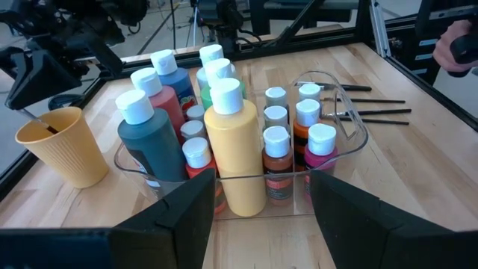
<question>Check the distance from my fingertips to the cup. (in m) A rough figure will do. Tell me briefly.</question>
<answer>About 0.31 m straight-line.</answer>
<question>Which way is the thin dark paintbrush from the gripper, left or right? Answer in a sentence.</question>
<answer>That's left.</answer>
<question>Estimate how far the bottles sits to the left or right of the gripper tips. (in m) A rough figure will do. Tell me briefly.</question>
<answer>Looks like 0.02 m left.</answer>
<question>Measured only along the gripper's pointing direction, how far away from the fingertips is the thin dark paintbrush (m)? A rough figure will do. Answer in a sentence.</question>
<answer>The thin dark paintbrush is 0.23 m ahead.</answer>
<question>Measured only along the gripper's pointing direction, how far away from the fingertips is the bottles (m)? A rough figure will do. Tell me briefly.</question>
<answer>Around 0.10 m to go.</answer>
